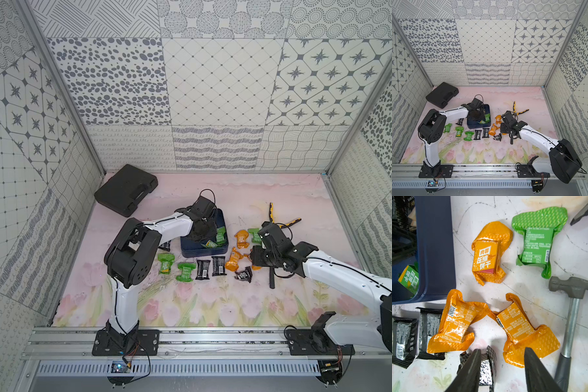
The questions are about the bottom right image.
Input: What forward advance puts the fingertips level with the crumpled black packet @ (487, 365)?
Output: 2.8 centimetres.
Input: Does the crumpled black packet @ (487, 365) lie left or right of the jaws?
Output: Left.
